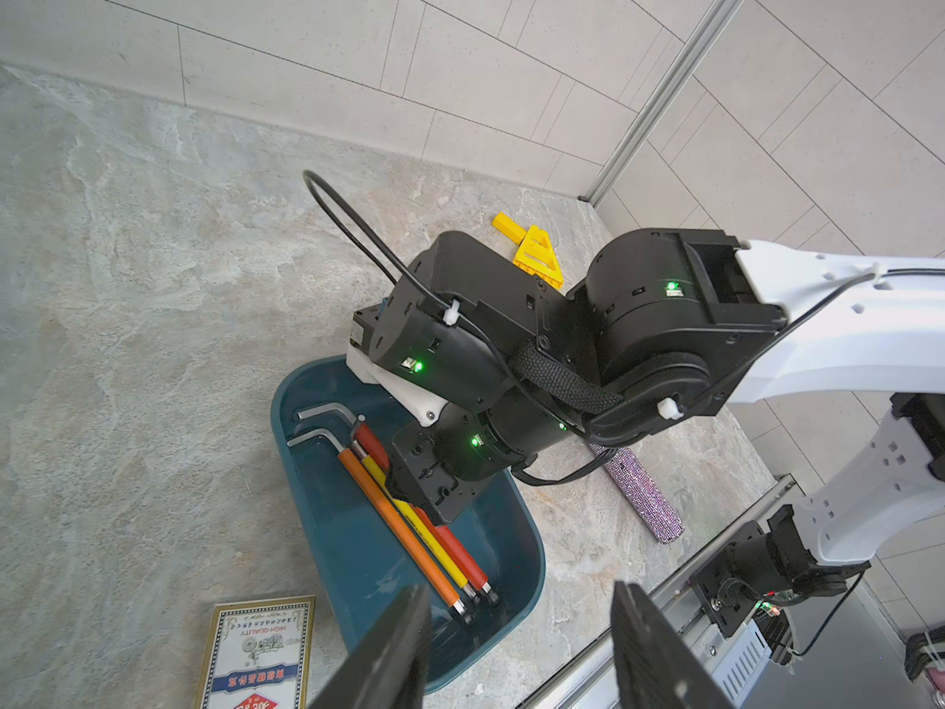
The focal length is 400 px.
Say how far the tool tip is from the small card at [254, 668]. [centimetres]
around 25.2 centimetres
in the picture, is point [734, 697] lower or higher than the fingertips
lower
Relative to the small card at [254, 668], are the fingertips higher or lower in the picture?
higher
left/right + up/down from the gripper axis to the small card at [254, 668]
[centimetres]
left 16.6 centimetres, down 17.4 centimetres
